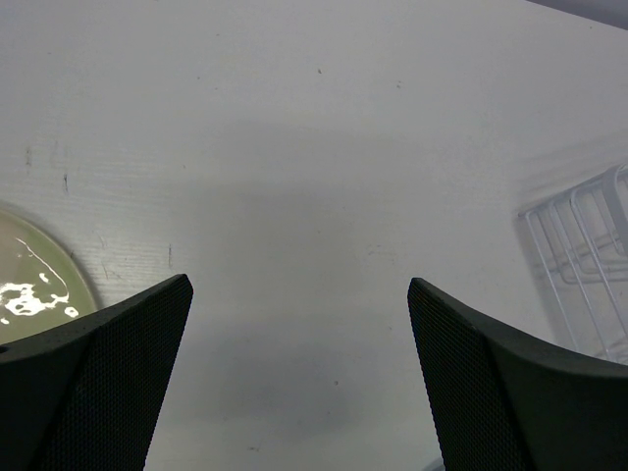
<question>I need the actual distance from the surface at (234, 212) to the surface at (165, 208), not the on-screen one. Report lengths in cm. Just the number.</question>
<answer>5</answer>
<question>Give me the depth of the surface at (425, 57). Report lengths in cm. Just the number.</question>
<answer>39</answer>
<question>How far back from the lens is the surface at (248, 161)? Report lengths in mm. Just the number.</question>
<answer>310</answer>
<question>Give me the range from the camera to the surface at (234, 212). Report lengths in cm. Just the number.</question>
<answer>30</answer>
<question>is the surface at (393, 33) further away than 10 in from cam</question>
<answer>Yes</answer>
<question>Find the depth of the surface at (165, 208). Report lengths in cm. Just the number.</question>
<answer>28</answer>
